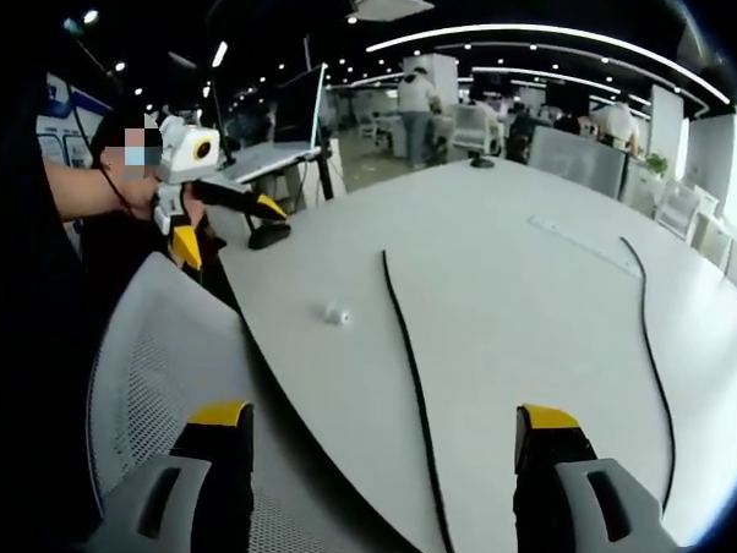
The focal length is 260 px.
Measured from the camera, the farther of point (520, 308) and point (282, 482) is point (520, 308).
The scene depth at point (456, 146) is 106.9 inches.
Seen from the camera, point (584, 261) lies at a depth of 14.6 inches.
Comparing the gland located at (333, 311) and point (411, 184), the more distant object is point (411, 184).
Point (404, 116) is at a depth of 122.9 inches.
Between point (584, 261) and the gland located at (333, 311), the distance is 18.6 inches.
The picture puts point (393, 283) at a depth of 15.1 inches.
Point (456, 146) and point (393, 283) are 118.0 inches apart.
